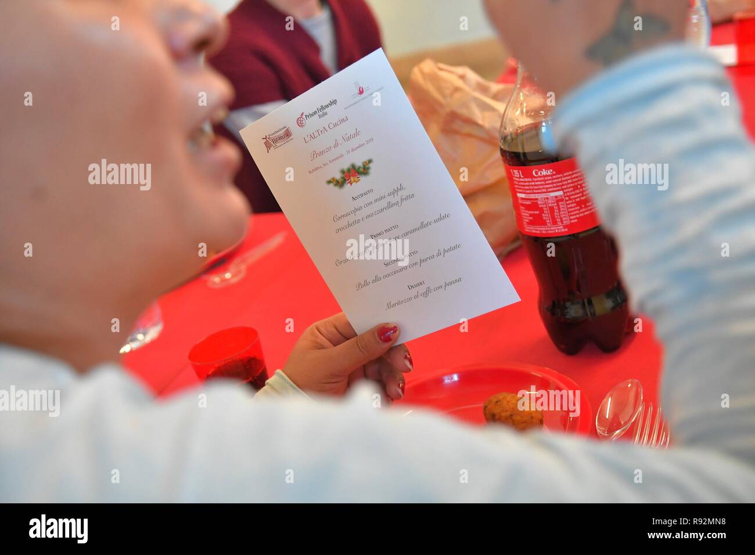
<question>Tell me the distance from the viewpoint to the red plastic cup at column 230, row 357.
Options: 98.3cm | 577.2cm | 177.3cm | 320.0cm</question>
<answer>98.3cm</answer>
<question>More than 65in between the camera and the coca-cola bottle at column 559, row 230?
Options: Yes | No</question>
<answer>No</answer>
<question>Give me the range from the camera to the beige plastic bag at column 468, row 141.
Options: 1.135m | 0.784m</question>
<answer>1.135m</answer>
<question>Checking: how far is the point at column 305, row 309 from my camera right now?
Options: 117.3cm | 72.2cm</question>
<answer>117.3cm</answer>
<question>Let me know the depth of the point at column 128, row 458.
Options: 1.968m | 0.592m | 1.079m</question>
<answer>0.592m</answer>
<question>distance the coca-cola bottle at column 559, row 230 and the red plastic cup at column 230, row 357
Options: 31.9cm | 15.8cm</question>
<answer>31.9cm</answer>
